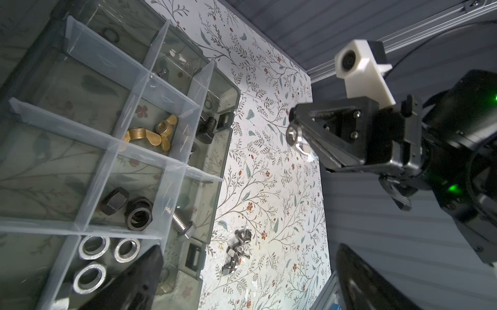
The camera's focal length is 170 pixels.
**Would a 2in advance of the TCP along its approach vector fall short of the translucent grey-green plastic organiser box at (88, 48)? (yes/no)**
Yes.

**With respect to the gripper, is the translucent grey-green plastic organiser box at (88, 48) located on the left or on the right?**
Left for the translucent grey-green plastic organiser box at (88, 48).

